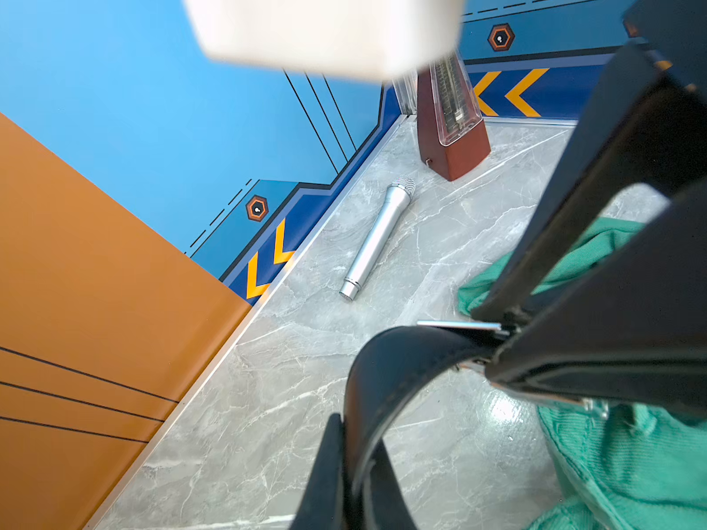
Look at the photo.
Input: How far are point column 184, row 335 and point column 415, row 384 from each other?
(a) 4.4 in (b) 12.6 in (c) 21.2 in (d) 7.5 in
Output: c
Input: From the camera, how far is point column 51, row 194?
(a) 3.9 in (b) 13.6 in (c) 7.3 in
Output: b
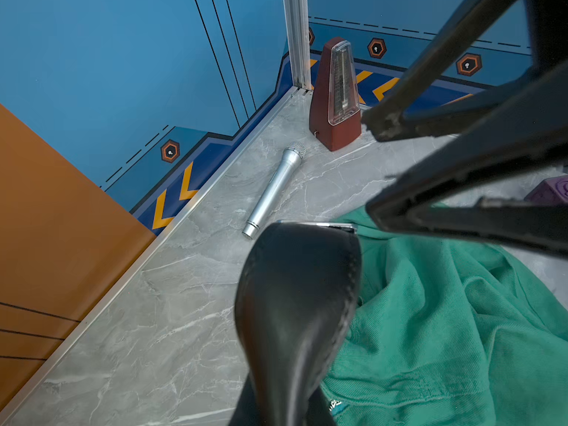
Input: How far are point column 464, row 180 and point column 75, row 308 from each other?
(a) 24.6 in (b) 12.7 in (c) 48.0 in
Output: a
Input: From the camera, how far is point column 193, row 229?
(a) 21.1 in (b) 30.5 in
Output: a
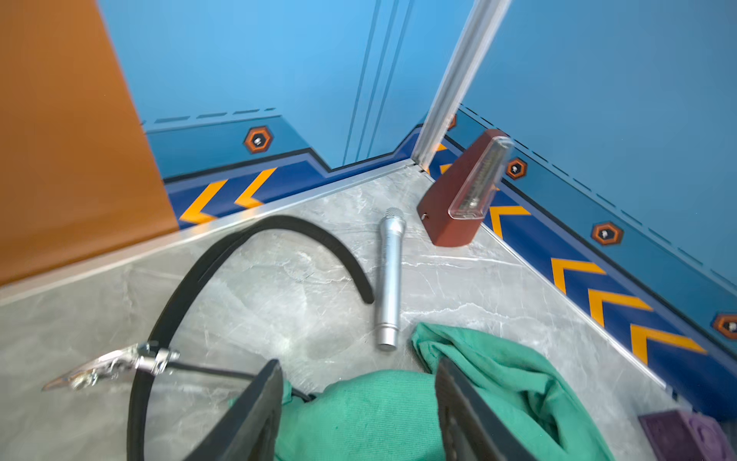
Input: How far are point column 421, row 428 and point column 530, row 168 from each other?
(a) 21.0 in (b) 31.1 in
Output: a
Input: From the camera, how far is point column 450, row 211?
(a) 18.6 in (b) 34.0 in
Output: a
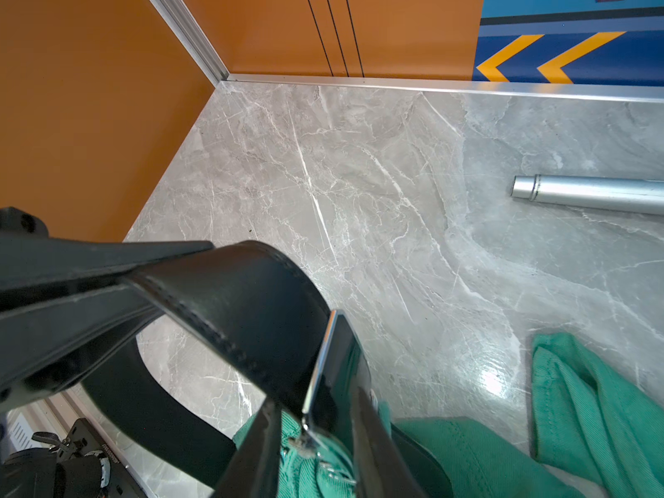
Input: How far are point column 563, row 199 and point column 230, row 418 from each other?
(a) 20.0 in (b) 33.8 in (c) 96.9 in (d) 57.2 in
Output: a
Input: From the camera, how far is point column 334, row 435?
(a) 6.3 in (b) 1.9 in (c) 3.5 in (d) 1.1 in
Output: c
